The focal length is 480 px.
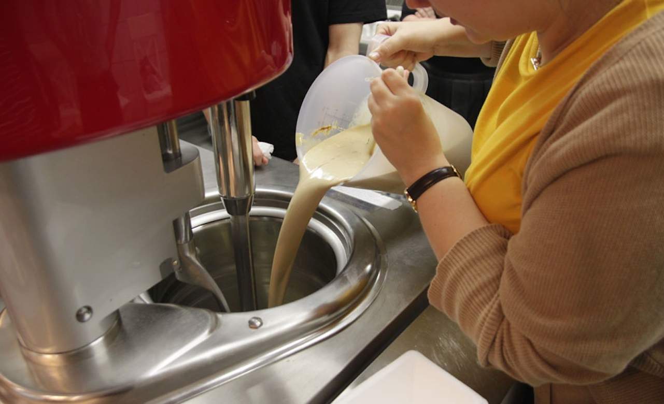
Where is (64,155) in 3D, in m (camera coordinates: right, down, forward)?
(-0.24, -0.04, 0.42)

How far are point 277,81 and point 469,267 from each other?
1.27 metres

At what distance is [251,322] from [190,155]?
0.23 metres

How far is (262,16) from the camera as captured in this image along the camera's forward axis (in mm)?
378

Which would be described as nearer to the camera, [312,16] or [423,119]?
[423,119]

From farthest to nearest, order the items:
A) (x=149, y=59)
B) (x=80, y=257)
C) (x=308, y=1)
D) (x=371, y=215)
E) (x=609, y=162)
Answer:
(x=308, y=1) > (x=371, y=215) > (x=80, y=257) > (x=609, y=162) > (x=149, y=59)

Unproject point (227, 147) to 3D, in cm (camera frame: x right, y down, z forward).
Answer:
(-13, -7, 60)

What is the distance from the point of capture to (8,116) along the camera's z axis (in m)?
0.28

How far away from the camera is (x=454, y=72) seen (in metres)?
2.02

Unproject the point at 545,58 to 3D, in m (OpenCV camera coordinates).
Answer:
(0.26, -0.17, 0.57)

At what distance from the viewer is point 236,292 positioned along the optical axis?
1.10 metres

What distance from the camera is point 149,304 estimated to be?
62 cm

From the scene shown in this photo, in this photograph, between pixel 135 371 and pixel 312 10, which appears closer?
pixel 135 371

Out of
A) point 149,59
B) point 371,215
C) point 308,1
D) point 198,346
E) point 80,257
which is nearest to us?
point 149,59

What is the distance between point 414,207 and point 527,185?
0.70ft

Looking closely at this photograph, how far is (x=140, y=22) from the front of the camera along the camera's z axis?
0.99 feet

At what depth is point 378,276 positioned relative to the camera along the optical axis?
2.48ft

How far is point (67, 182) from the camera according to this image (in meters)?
0.43

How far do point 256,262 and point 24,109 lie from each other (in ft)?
2.77

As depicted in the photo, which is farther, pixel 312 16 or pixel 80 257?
pixel 312 16

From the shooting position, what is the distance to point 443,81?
2055 mm

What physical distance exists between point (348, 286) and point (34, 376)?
40 cm

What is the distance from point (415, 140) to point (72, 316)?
0.46 meters
